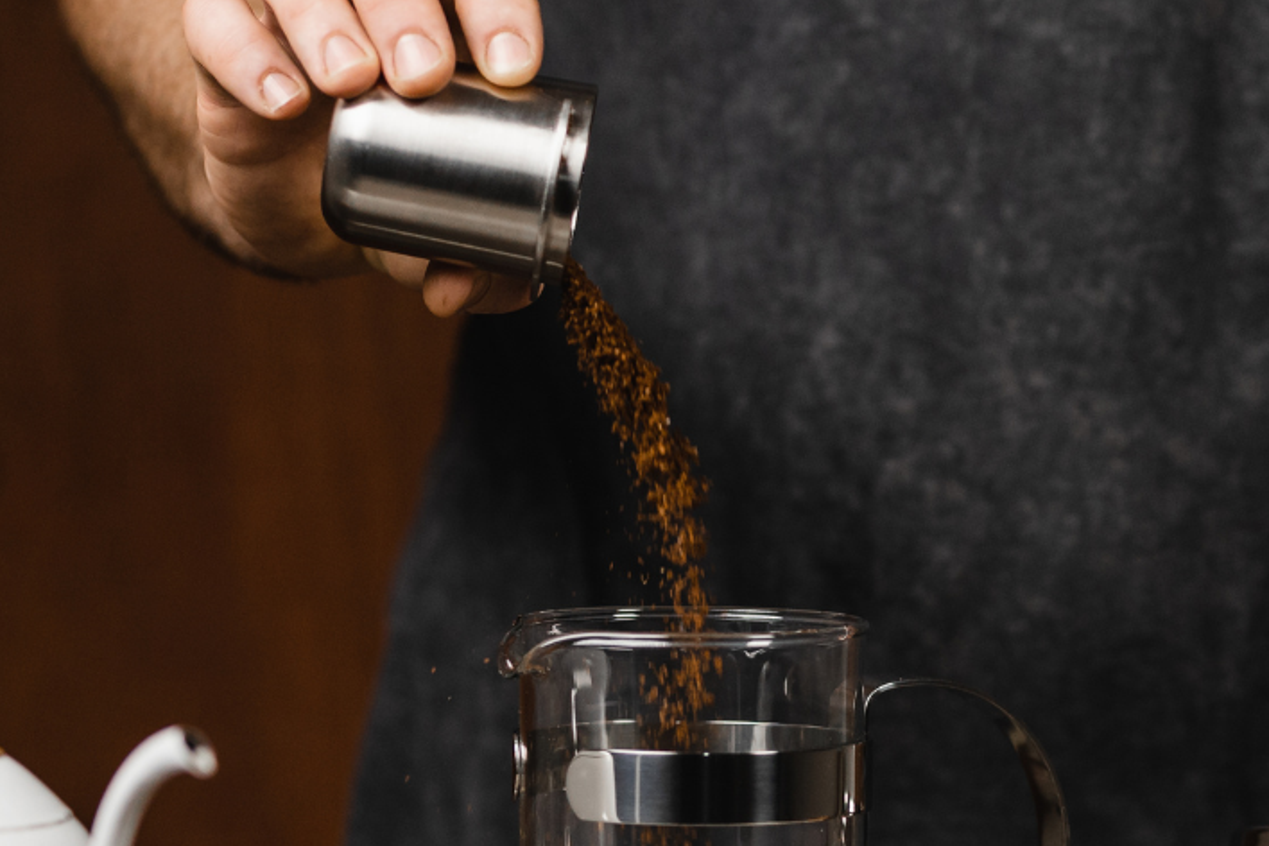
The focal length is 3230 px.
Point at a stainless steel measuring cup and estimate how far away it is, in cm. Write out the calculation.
Position in the image: (461, 172)
Edge pixels: (323, 176), (581, 172)
Span in the image = √((581 - 323)² + (176 - 172)²) = 258 px
True span ≈ 6.6 cm
Depth = focal length · true span / span in the image = 3230 · 6.6 / 258 = 82.6 cm
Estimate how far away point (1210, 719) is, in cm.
115.9
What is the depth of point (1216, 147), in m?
1.15
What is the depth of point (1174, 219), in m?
1.13
